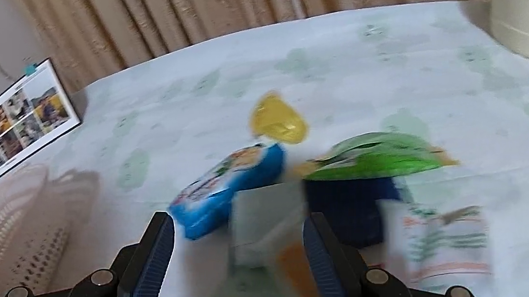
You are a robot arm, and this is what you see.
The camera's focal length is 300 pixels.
> Is the green bag at (376, 157) closer to the right or left edge of the photo?
Right
> Splitting the image down the middle and listing items per half, on which half's list, left or right, does the dark blue pack not appear?
Left
> Which way would a fan aimed from the blue packet at (224, 195) at the dark blue pack push the air, left or right as seen by the camera?
Right
> The green bag at (376, 157) would linger in the frame longest under a pan in which direction, right or left?
Right
